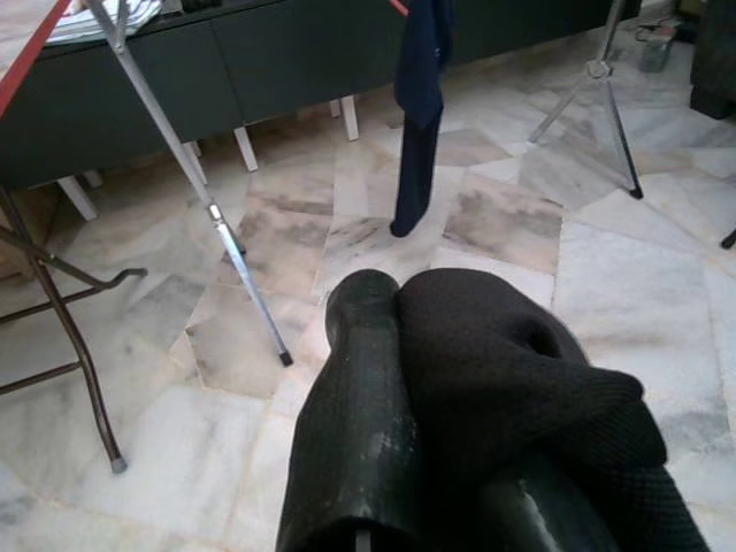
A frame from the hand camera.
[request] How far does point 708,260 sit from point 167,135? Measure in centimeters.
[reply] 119.7 cm.
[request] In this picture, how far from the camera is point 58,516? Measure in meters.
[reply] 0.864 m.
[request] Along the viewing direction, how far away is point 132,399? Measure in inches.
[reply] 40.4 in.
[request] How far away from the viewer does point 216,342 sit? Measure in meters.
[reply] 1.113 m.
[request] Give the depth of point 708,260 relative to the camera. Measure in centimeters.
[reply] 108.4 cm.
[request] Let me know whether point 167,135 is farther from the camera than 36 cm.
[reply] Yep.
